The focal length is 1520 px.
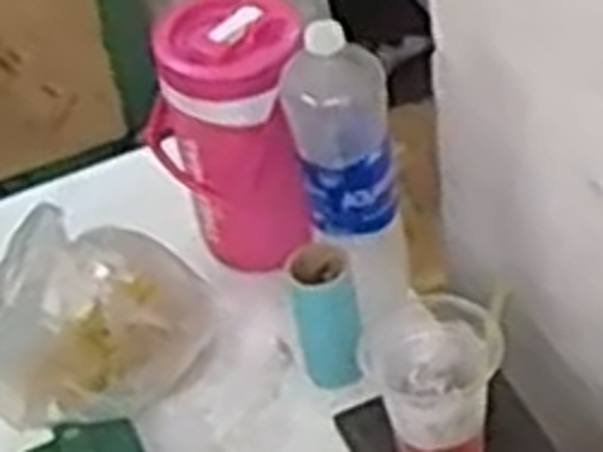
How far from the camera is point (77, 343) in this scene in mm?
1392

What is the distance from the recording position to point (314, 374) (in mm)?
1425

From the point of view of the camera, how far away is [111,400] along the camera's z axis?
1.379 meters

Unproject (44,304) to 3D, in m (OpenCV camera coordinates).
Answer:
(-0.214, 0.067, 1.308)

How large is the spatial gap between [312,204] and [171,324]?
16.3 centimetres

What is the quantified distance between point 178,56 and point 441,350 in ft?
1.242

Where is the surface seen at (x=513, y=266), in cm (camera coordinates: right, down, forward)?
(21.5, 4.1, 153.7)

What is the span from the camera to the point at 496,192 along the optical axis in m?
1.542

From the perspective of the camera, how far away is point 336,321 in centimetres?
134.0

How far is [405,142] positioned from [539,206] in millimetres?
1248

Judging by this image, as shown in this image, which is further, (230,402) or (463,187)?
(463,187)

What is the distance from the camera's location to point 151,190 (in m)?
1.721

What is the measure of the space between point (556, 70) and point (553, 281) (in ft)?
0.735

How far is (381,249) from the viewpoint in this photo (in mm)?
1386

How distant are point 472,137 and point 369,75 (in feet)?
0.841

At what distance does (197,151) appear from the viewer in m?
1.480

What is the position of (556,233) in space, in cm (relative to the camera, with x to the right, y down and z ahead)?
(24.4, 0.6, 144.7)

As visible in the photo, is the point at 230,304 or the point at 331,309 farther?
the point at 230,304

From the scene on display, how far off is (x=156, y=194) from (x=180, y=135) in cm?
26.1

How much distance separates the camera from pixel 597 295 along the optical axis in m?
1.408
